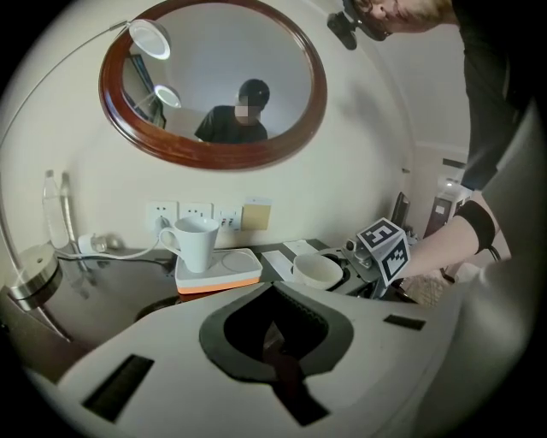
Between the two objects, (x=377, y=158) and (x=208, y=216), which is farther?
(x=377, y=158)

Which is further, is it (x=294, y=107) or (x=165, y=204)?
(x=294, y=107)

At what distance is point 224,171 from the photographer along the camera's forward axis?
1.145ft

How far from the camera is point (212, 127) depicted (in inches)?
11.17

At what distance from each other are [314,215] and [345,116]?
0.532 m

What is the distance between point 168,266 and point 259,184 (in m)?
0.351

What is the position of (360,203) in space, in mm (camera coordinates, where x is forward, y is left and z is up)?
(780, -618, 97)

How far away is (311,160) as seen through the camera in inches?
18.94

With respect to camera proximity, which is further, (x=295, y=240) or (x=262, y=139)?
(x=295, y=240)

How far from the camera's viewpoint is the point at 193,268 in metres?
0.221

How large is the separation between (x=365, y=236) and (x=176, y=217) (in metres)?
0.444

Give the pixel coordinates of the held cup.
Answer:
(316, 269)

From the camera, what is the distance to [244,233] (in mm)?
440

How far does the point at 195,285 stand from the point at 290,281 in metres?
0.224

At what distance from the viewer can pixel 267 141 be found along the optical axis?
0.357 meters

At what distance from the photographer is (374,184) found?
0.831m

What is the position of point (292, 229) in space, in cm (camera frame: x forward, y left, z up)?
(54.2, -9.6, -5.3)

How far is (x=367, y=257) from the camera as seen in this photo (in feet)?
0.554
